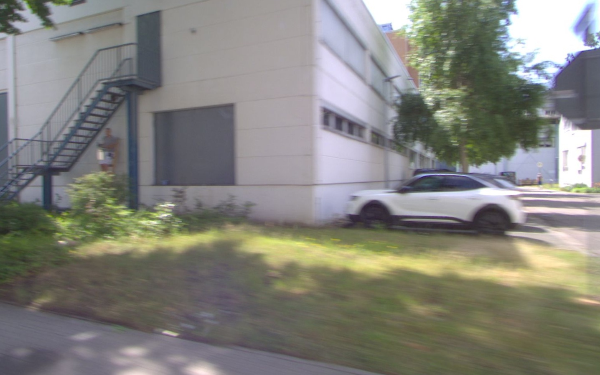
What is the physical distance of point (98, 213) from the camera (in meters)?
9.22

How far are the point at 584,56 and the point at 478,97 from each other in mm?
11798

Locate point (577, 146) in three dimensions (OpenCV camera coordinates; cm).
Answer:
(2507, -359, 3937)

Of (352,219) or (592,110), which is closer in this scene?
(592,110)

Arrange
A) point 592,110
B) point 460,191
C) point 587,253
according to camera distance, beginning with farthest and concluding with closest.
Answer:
1. point 460,191
2. point 587,253
3. point 592,110

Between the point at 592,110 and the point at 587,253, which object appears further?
the point at 587,253

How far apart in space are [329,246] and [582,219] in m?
12.5

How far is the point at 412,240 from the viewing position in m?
8.83

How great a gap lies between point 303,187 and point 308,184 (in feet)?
0.64

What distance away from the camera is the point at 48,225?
7.69 meters

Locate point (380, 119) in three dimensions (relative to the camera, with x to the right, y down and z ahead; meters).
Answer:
(3.57, -2.93, 18.80)

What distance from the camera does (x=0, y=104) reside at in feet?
52.0

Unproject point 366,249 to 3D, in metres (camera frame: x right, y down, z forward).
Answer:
(1.16, 1.06, 7.43)

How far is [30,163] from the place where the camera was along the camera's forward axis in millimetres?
15203

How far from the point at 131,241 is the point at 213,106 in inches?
206

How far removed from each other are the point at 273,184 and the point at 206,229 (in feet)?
8.87

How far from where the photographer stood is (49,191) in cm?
1358

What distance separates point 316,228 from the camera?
33.1 feet

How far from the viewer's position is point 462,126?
1535cm

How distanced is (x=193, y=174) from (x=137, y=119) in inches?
92.6

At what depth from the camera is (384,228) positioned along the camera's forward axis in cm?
971

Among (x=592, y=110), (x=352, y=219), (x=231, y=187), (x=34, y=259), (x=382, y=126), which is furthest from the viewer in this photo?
(x=382, y=126)

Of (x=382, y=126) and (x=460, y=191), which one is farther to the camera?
(x=382, y=126)
